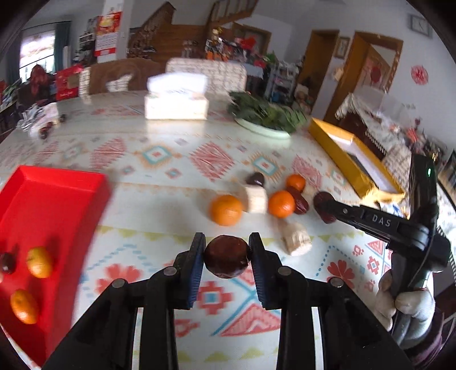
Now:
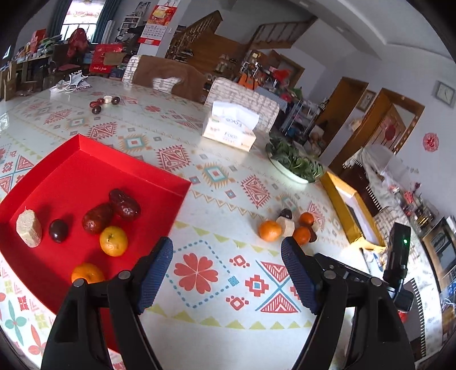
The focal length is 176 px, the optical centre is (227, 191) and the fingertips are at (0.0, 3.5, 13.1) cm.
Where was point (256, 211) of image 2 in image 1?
[210, 186]
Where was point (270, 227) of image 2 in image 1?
[223, 204]
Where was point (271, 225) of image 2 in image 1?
[222, 201]
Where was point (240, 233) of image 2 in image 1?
[182, 222]
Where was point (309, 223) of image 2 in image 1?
[296, 185]
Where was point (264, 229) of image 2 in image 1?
[216, 209]
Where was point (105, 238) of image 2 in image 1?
[28, 261]
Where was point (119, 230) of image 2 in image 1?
[37, 250]
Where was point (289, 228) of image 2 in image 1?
[258, 198]
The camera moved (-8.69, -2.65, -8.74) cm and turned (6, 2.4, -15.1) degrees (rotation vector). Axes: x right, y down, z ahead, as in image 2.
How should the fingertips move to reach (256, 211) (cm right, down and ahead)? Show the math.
Same point in image 1: (210, 186)
Lens distortion: small
Without the rotation = (210, 186) rotated by (-6, -2.4, 15.1) degrees = (202, 199)
Parallax in x = 202 - 256 = -54 px
Pixels from centre = 202 - 227 = -25 px
Depth = (focal length × move right - pixels from centre × move ahead) / parallax = (176 × (-8.69) - (-25) × (-8.74)) / (-54) = (-1529.44 - 218.5) / (-54) = -1747.94 / (-54) = 32.4 cm
Right of the camera = (x - centre x) × depth / focal length = (256 - 227) × 32.4 / 176 = 5.3 cm
Down from the camera = (y - centre y) × depth / focal length = (211 - 191) × 32.4 / 176 = 3.7 cm
Offset = (right, down, depth) - fingertips = (5.3, 3.7, 32.4) - (0.0, 3.5, 13.1) = (5.3, 0.2, 19.3) cm
Between the fingers? no
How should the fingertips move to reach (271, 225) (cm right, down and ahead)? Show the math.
Same point in image 1: (222, 201)
Lens distortion: small
Without the rotation = (222, 201) rotated by (-6, -2.4, 15.1) degrees = (210, 217)
Parallax in x = 210 - 271 = -61 px
Pixels from centre = 210 - 227 = -17 px
Depth = (focal length × move right - pixels from centre × move ahead) / parallax = (176 × (-8.69) - (-17) × (-8.74)) / (-61) = (-1529.44 - 148.58) / (-61) = -1678.02 / (-61) = 27.5 cm
Right of the camera ≈ 7.1 cm
Down from the camera ≈ 5.5 cm
Offset = (right, down, depth) - fingertips = (7.1, 5.5, 27.5) - (0.0, 3.5, 13.1) = (7.1, 2.0, 14.4) cm
Between the fingers? no
